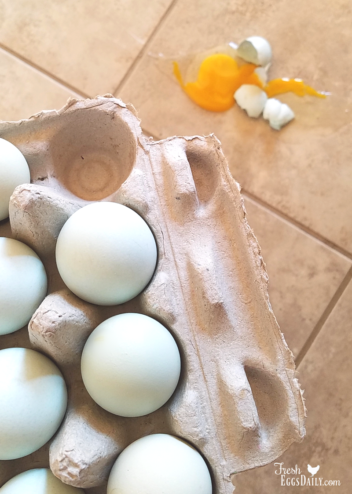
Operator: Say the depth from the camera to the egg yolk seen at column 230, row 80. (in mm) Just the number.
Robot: 572
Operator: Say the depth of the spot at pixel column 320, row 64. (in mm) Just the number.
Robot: 581
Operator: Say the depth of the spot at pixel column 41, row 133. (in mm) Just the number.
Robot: 404
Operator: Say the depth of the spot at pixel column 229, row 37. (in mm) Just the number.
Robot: 588
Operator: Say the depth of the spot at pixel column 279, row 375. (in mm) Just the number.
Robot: 373
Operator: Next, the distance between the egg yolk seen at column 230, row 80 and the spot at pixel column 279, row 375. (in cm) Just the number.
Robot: 32.0
